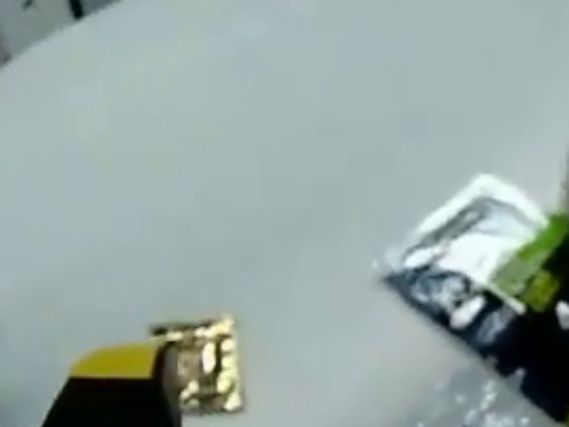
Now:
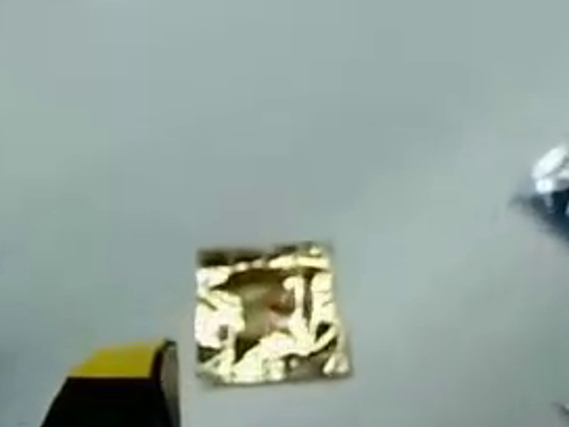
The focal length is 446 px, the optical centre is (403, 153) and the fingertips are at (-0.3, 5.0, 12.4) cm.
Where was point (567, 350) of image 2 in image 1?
[406, 403]
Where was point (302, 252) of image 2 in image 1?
[216, 323]
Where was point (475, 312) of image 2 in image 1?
[335, 369]
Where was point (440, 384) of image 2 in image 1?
[303, 420]
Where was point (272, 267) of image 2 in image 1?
[196, 335]
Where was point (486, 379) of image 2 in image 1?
[337, 421]
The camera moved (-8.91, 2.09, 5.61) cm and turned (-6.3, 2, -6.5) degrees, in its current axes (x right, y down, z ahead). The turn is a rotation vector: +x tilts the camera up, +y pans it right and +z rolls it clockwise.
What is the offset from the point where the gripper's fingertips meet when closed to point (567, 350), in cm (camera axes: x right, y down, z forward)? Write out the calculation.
Same point in image 1: (406, 403)
Lens distortion: too large to triangulate
Depth by eye ≈ 16.5 cm
Right of the camera ≈ 6.9 cm
Down from the camera ≈ 8.3 cm
Offset = (right, down, depth) − fingertips = (6.9, 8.3, 16.5) − (-0.3, 5.0, 12.4) = (7.2, 3.3, 4.1) cm
Between the fingers? no
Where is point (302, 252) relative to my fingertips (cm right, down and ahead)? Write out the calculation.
Same point in image 1: (216, 323)
Lens distortion: too large to triangulate
Depth by eye ≈ 19.3 cm
Right of the camera ≈ -4.5 cm
Down from the camera ≈ 4.4 cm
Offset = (right, down, depth) − fingertips = (-4.5, 4.4, 19.3) − (-0.3, 5.0, 12.4) = (-4.2, -0.6, 6.9) cm
Between the fingers? no
